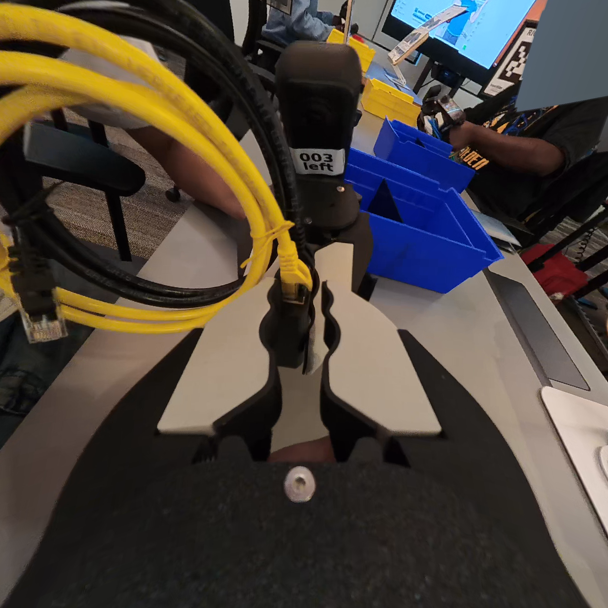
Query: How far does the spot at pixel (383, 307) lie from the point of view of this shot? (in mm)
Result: Depth: 388 mm.
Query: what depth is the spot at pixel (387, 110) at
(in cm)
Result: It's about 129.0 cm away.
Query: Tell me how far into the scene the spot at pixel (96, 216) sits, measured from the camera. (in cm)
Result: It's roughly 119.3 cm from the lens.
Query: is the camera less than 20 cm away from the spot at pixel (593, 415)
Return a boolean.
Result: False
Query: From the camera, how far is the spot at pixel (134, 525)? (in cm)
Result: The spot at pixel (134, 525) sits about 4.4 cm away.
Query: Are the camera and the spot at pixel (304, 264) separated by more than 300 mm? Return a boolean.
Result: False
